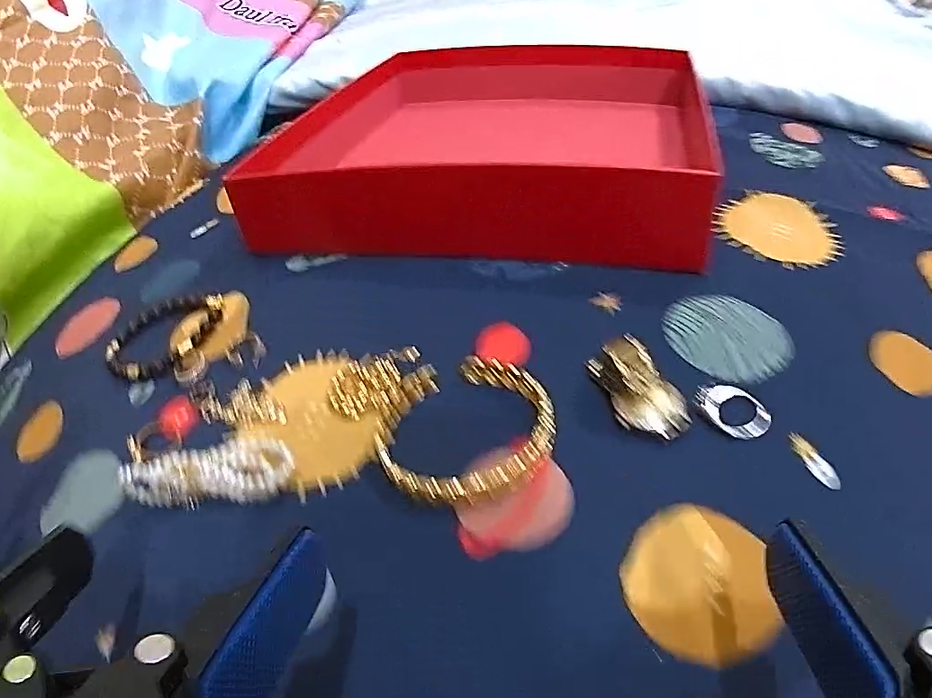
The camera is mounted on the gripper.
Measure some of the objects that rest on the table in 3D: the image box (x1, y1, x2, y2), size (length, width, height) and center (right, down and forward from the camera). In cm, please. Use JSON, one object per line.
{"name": "gold hair claw clip", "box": [585, 335, 691, 441], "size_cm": [4.0, 2.1, 1.9], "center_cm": [5.5, 1.3, 17.7]}

